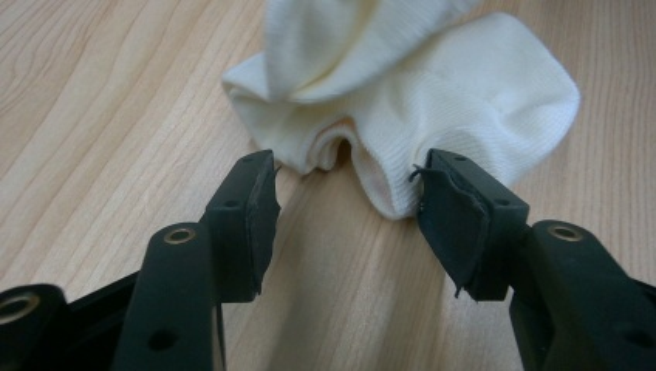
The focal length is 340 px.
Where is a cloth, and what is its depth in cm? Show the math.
Location: (389, 82)
Endpoints: (235, 109), (576, 109)
Size in pixels = 576 − 235 = 341 px
Actual size ≈ 10.3 cm
Depth = focal length × actual size ÷ size in pixels = 340 × 10.3 ÷ 341 = 10.3 cm
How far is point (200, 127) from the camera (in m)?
0.127
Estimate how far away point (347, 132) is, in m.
0.097
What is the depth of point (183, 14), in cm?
15.7
